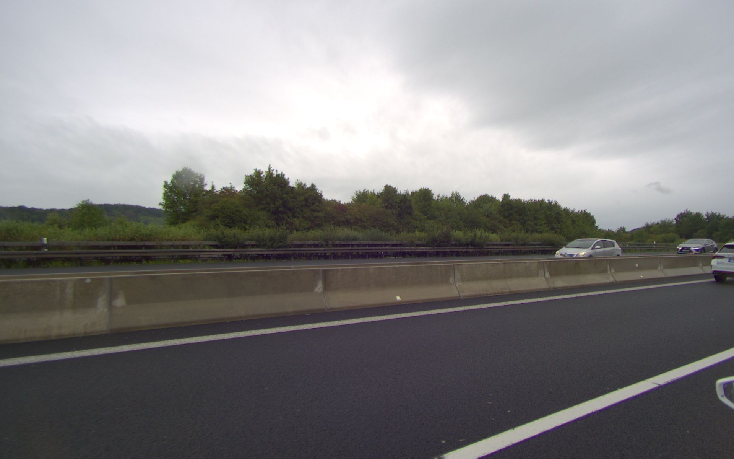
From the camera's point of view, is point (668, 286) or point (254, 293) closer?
point (254, 293)

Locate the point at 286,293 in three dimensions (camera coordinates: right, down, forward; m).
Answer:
(-1.57, 1.11, 7.09)

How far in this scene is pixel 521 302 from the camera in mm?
8223

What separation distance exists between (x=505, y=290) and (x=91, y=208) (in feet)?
145

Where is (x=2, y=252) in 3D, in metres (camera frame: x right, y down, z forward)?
(-16.02, 0.86, 16.43)

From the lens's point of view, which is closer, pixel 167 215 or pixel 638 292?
pixel 638 292

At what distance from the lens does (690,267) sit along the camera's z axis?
622 inches

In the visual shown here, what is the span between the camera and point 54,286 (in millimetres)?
5399

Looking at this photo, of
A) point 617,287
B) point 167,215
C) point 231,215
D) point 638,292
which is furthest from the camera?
point 167,215

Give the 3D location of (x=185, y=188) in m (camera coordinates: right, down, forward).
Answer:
(-24.55, -5.64, 50.25)

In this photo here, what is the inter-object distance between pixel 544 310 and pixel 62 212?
179ft

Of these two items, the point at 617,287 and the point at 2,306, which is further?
the point at 617,287

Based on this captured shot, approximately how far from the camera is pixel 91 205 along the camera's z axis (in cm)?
3986

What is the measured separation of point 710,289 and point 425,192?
57141 millimetres

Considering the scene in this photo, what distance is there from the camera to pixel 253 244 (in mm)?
22358

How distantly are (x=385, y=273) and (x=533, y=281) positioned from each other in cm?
496

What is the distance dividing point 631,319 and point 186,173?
53.8m

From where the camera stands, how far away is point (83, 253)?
17921 millimetres

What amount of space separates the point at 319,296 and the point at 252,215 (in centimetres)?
4132

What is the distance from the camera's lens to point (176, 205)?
48.3 metres

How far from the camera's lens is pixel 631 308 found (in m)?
7.86

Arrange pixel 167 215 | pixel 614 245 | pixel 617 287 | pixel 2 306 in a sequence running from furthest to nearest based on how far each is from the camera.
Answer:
pixel 167 215, pixel 614 245, pixel 617 287, pixel 2 306

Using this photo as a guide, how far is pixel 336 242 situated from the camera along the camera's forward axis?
82.2 ft
